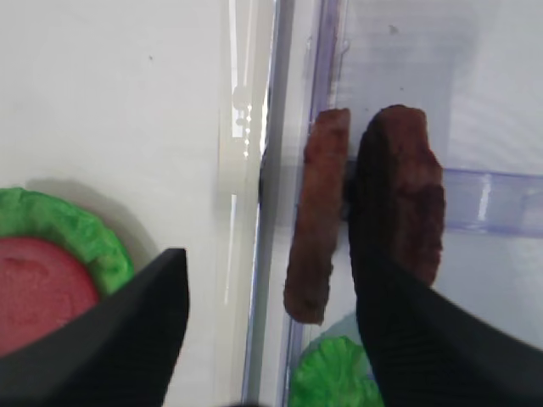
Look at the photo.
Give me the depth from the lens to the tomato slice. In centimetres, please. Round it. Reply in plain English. Somewhere near 20 cm.
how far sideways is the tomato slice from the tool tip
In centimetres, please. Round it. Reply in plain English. Looks like 11 cm to the left.
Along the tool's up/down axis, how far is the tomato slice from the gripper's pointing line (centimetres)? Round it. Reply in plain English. You need 5 cm down.
